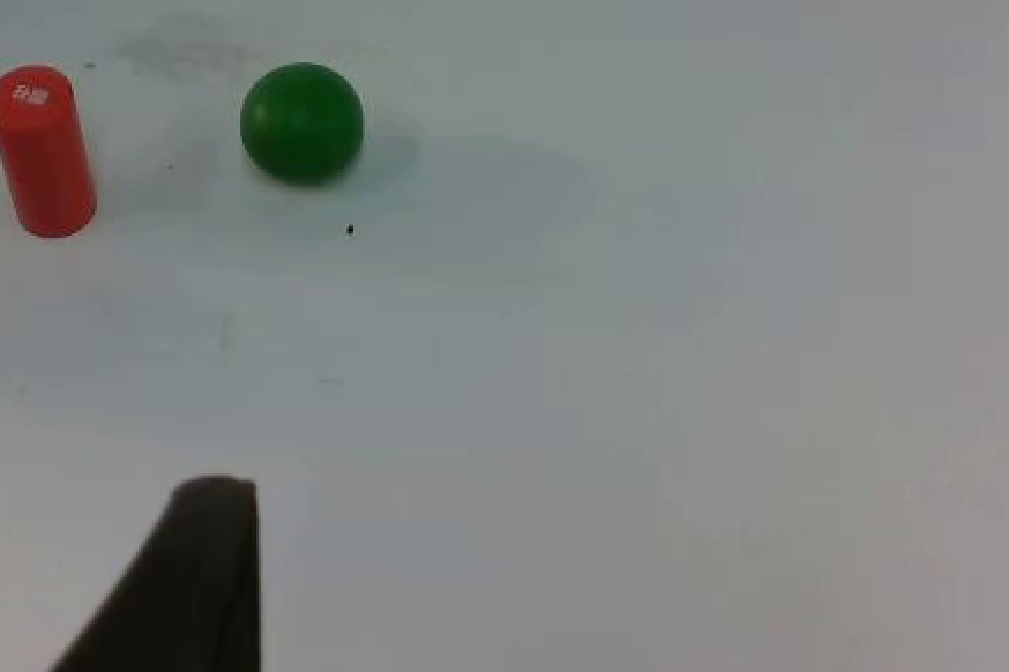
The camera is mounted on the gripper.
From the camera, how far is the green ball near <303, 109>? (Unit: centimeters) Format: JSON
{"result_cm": 48.1}
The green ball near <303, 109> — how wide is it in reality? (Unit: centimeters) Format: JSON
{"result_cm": 4.3}
